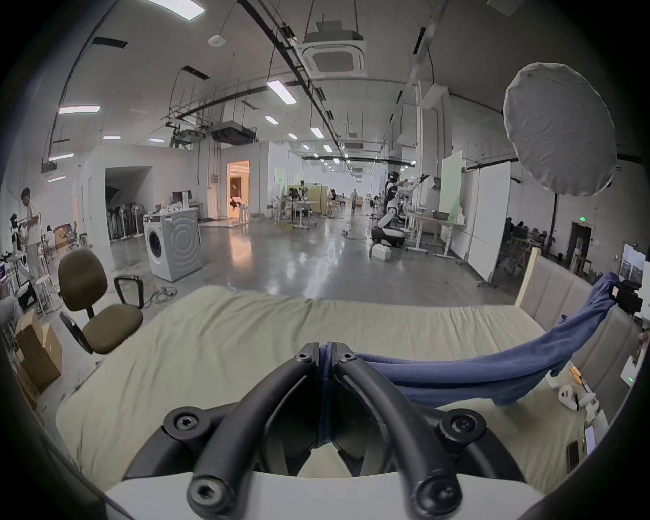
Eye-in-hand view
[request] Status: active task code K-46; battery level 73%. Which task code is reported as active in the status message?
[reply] Task code K-46
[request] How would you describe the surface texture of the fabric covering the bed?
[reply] Smooth with soft wrinkles
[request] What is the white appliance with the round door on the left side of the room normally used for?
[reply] It is normally used for washing clothes and other laundry.
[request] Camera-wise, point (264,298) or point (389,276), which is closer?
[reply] Looks like point (264,298).
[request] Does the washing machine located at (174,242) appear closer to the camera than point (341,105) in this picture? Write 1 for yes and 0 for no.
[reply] 1
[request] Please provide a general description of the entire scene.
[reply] The photo shows a large, bright indoor workspace with a glossy grey floor and rows of ceiling lights. A bed with a pale green cover fills the foreground, where a dark gripper holds a length of blue fabric. Chairs, tables and various pieces of equipment are spread throughout the space behind it.
